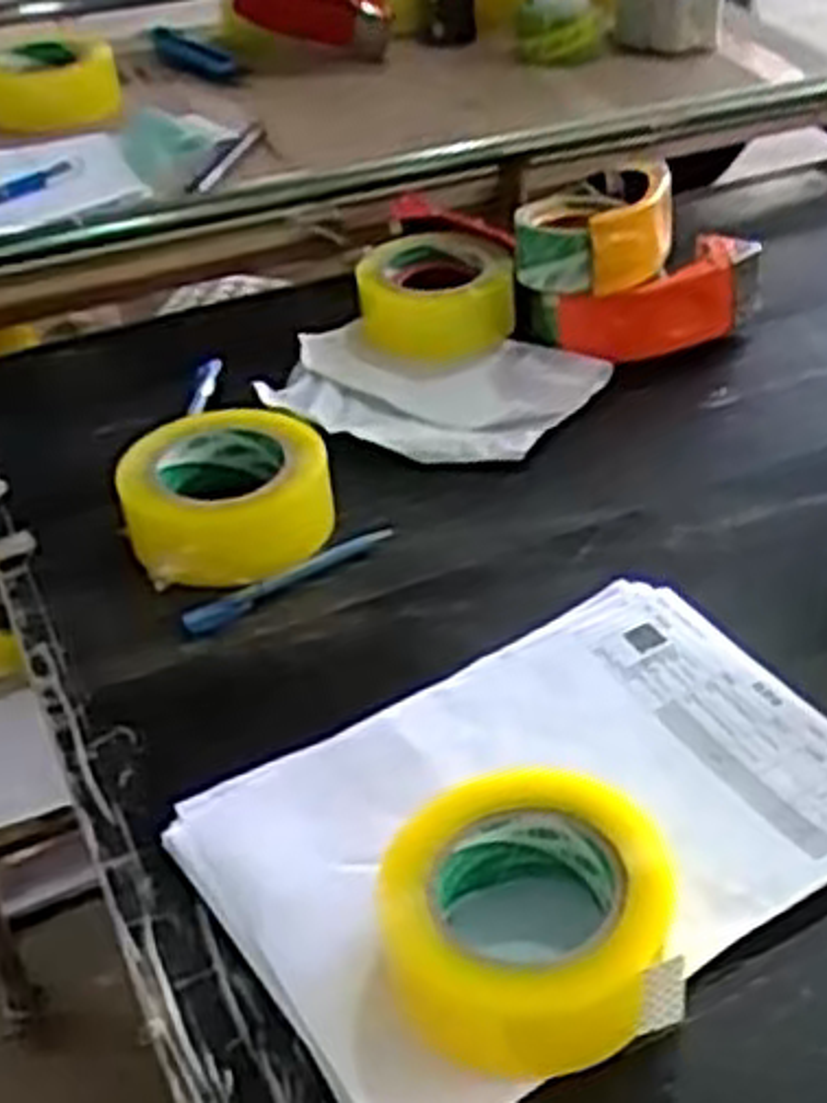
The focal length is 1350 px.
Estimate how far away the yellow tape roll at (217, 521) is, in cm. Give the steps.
Edges: (117, 495), (334, 495)
Physical span ≈ 13.2 cm
Apparent span = 334 - 117 = 217 px
Distance = focal length * physical span / apparent span = 1350 * 13.2 / 217 = 82.1 cm
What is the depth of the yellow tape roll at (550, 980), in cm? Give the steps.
Edges: (531, 765), (531, 1080)
Physical span ≈ 13.6 cm
Apparent span = 1080 - 765 = 315 px
Distance = focal length * physical span / apparent span = 1350 * 13.6 / 315 = 58.3 cm
